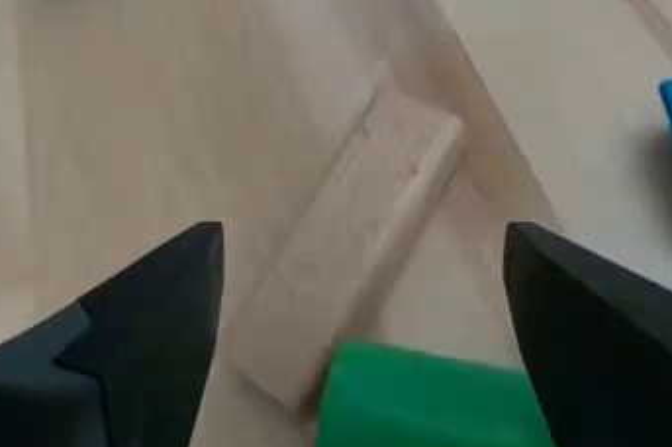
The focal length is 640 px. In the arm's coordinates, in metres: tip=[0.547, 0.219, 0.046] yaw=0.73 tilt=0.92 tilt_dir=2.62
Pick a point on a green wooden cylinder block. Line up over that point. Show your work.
Green wooden cylinder block: pixel (428, 410)
Spot straight below the gripper: (427, 298)
Offset right in the image ~ 0.004 m
Offset up in the image ~ -0.025 m
Image right, in the arm's axes = (cos(yaw), sin(yaw)) = (cos(0.73), sin(0.73)) = (0.745, 0.667)
Image up, in the arm's axes = (-sin(yaw), cos(yaw)) = (-0.667, 0.745)
Move = offset right * image right + offset up * image up = 0.004 * (0.745, 0.667) + (-0.025) * (-0.667, 0.745) = (0.020, -0.016) m
New position = tip + move = (0.547, 0.219) + (0.020, -0.016) = (0.567, 0.203) m
Length of the move = sqrt(0.020**2 + (-0.016)**2) = 0.026 m
Lined up before the move (within 0.02 m)? 0.026 >= 0.02, so no
